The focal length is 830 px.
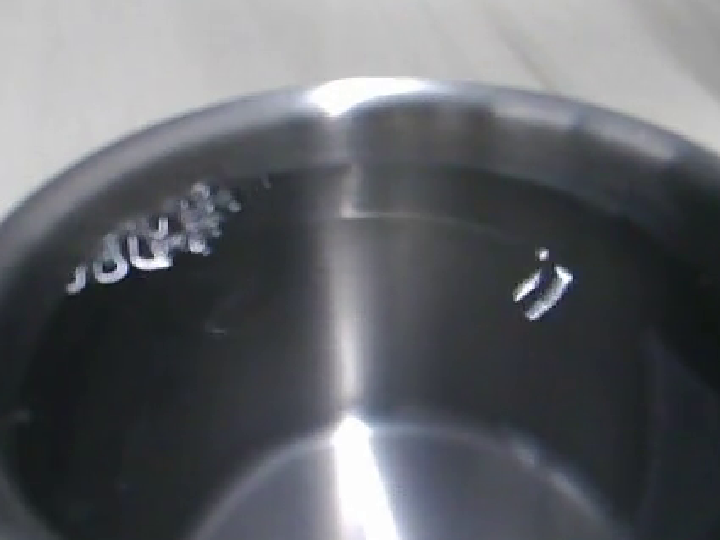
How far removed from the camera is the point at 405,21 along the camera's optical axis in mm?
313

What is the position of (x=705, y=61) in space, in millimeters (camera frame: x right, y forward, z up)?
(119, 290, 71)

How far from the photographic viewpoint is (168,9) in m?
0.32

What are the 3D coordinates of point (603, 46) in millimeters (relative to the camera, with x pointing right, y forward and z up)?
(86, 298, 79)

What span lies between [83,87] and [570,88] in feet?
0.51

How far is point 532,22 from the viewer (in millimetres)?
314

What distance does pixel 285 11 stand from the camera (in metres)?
0.32

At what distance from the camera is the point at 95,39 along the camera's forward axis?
11.60 inches

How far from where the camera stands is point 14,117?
25.3 centimetres

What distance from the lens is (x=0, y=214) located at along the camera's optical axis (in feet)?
0.70

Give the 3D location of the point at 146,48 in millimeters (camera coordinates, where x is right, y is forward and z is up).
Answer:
(-73, 291, 76)

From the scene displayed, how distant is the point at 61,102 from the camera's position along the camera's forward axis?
259 millimetres

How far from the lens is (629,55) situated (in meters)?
0.29

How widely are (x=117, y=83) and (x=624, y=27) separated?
0.597ft
